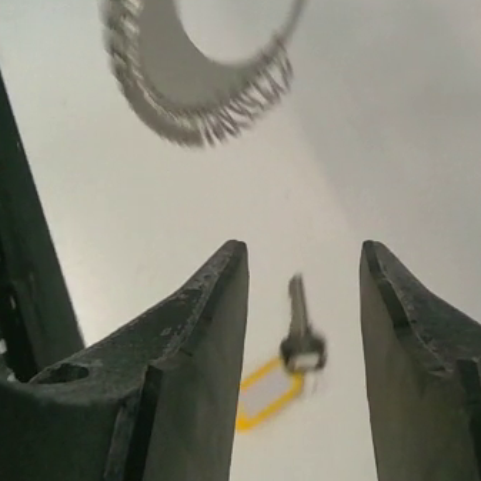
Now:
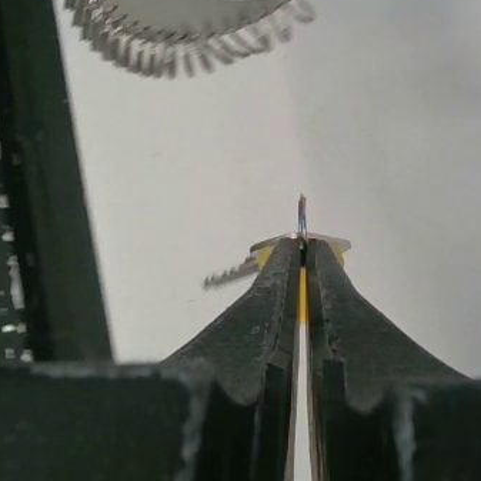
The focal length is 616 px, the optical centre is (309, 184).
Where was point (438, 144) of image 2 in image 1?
[407, 205]
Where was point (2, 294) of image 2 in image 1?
hidden
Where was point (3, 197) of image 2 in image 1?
[3, 343]
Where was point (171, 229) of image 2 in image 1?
hidden
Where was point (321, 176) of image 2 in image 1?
[299, 259]
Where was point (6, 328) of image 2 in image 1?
hidden
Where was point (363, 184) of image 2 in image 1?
[341, 259]
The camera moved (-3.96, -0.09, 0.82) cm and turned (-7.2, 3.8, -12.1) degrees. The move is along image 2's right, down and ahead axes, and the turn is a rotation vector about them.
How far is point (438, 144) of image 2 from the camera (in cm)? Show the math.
Same point in image 1: (407, 205)
Lens distortion: small
Corrected for the turn = (407, 205) rotated by (7.2, -3.8, 12.1) degrees = (367, 144)
Disparity in x = 367 - 438 = -71 px
Pixels from centre = 367 - 309 = 58 px
Depth = (focal length * move right - pixels from centre * move ahead) / disparity = (616 * (-3.96) - 58 * 0.82) / (-71) = (-2439.36 - 47.56) / (-71) = -2486.92 / (-71) = 35.0 cm
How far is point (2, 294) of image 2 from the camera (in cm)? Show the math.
Same point in image 1: hidden, so can't triangulate
Depth by eye ~ 30.9 cm
